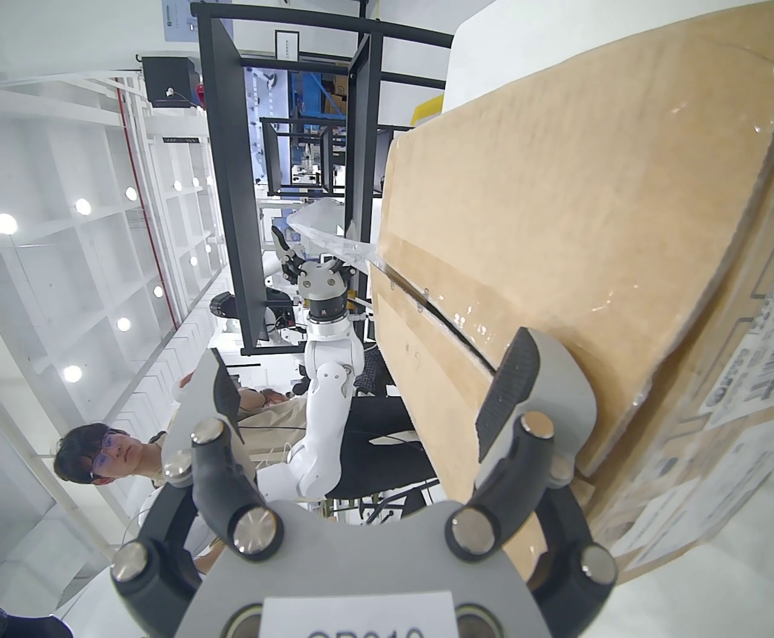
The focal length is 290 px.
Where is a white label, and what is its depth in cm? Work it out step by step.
Position in the image: (401, 614)
Edges: (263, 614), (455, 614)
Size in the image = 455 - 263 = 192 px
Physical size ~ 3.1 cm
Depth = focal length * physical size / size in the image = 290 * 3.1 / 192 = 4.7 cm
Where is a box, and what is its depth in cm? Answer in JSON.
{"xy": [614, 178], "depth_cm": 7.9}
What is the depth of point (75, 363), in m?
3.400
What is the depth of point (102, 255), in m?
3.872
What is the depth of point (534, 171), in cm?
10.5
